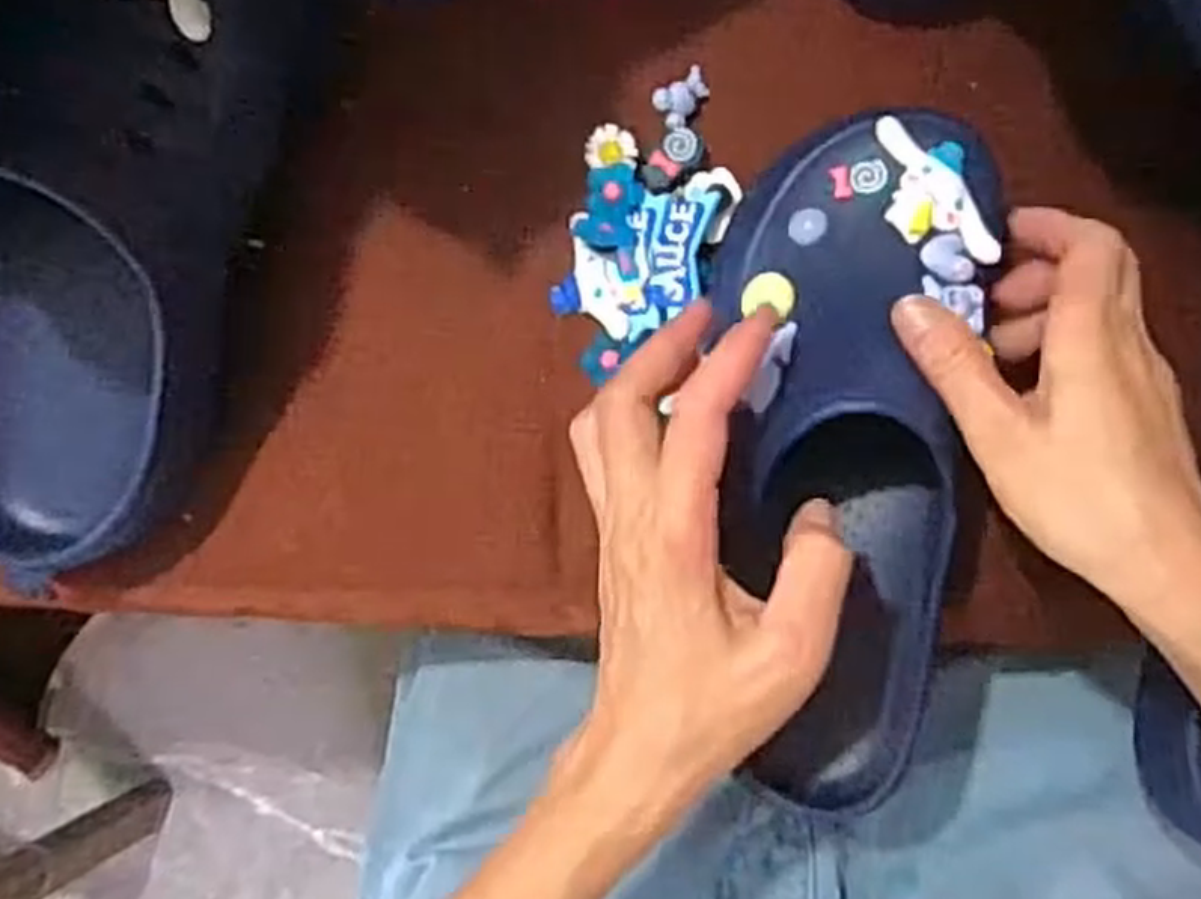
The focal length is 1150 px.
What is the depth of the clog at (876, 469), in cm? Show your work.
Opposite edges: (902, 109), (795, 803)
Real size ≈ 25.5 cm
Apparent size = √((902 − 795)² + (803 − 109)²) = 702 px
Depth = focal length × real size ÷ apparent size = 1150 × 25.5 ÷ 702 = 41.8 cm
